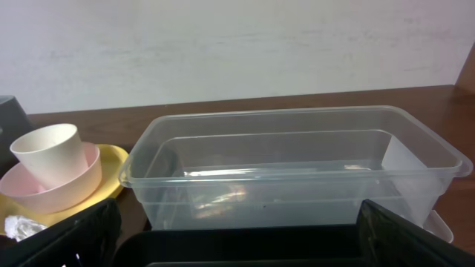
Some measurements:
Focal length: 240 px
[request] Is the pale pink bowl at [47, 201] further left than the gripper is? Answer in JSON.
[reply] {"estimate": true}
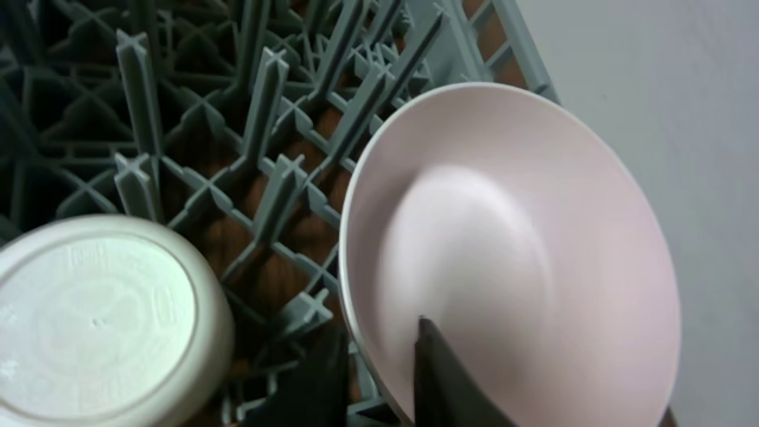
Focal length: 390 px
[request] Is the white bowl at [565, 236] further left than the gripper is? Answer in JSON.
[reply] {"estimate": false}
